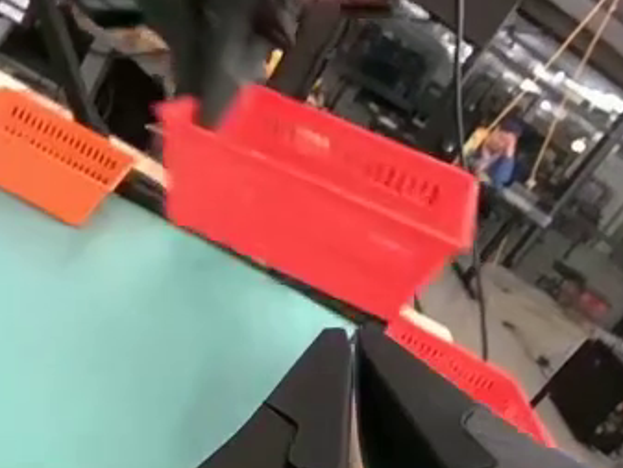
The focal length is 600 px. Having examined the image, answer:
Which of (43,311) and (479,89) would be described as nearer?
(43,311)

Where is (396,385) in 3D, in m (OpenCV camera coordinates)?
(0.011, 0.020, 0.081)

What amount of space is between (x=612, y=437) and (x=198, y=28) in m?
3.093

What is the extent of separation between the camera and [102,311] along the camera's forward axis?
1.549 feet

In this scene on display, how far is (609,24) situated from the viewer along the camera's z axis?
350.9cm

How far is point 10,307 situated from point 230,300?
0.229 m

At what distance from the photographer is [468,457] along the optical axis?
0.202 ft

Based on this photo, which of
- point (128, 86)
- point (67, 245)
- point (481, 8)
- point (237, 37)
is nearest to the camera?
point (237, 37)

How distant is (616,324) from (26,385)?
13.486 feet

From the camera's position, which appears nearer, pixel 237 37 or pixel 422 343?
pixel 237 37

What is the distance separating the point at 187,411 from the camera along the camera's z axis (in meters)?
0.430

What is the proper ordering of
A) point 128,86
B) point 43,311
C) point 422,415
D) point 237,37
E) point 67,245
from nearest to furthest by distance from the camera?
point 422,415, point 237,37, point 43,311, point 67,245, point 128,86

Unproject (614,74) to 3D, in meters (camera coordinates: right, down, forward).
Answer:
(1.780, -0.933, 3.610)

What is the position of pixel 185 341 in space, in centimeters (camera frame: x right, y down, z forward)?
(-10.4, 8.9, 50.1)

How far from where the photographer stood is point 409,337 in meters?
0.535

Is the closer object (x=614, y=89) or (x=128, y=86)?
(x=128, y=86)

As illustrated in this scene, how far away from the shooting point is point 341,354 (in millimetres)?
92

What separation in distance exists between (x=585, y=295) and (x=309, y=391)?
4.215 meters

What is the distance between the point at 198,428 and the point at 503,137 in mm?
3606

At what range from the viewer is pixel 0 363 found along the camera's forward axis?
1.209 feet

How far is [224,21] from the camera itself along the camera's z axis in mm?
295

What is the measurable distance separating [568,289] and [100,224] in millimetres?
3818

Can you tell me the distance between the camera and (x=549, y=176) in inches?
149.22
